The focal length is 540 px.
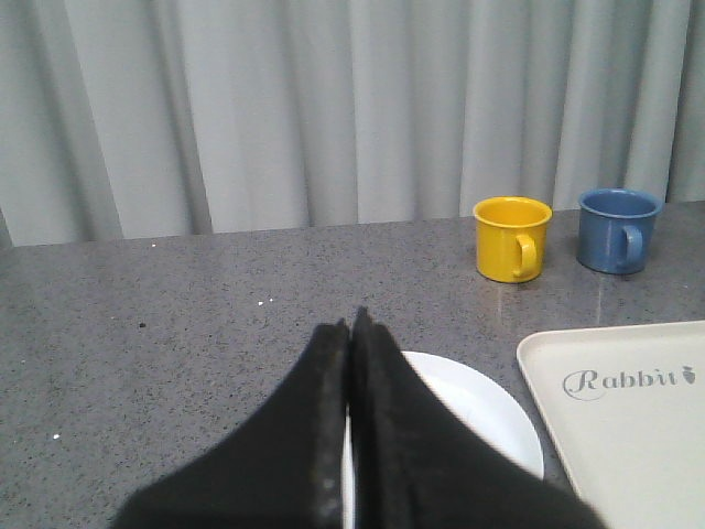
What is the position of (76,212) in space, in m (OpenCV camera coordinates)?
(-0.370, -0.037, 0.728)

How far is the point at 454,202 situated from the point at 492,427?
0.40m

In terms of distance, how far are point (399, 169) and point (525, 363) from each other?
1.088ft

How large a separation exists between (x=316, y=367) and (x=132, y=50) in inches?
25.49

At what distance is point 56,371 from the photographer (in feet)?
1.59

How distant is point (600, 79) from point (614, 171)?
0.435 feet

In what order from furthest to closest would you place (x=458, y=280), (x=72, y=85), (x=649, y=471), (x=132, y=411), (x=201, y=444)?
(x=72, y=85) → (x=458, y=280) → (x=132, y=411) → (x=201, y=444) → (x=649, y=471)

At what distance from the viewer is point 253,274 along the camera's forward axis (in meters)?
0.62

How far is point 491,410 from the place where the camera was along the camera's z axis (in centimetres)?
39.0

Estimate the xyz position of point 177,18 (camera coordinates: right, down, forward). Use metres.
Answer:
(-0.201, -0.254, 0.623)

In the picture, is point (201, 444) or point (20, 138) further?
point (20, 138)

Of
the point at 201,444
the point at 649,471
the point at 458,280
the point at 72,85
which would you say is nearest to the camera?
the point at 649,471

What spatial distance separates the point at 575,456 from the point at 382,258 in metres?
0.33

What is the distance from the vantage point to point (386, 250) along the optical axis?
65.7cm

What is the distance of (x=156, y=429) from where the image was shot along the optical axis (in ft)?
1.35

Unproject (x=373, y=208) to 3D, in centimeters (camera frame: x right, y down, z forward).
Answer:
(2.8, -4.2, 72.6)

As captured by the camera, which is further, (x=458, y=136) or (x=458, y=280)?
(x=458, y=136)

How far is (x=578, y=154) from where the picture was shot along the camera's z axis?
69.2cm

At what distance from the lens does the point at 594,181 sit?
2.349ft

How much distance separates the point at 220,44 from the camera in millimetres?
631

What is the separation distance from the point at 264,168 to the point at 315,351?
61.4 cm

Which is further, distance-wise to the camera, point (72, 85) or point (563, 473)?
point (72, 85)

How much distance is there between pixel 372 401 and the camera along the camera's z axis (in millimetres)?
84
